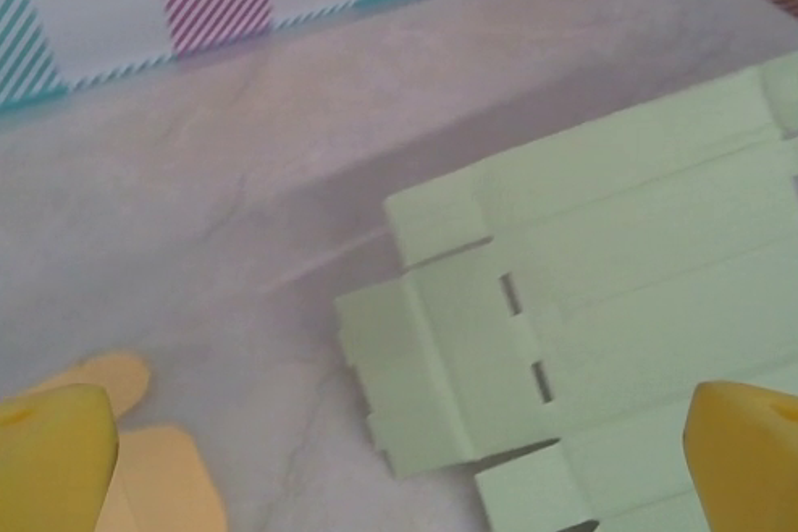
> Side offset from my fingertips to the green box blank seen at (x=646, y=257)?
A: right by 11.7 cm B: left by 11.7 cm
A
> would 14 cm of forward travel leave the gripper short of the green box blank seen at (x=646, y=257)
A: Yes B: No
A
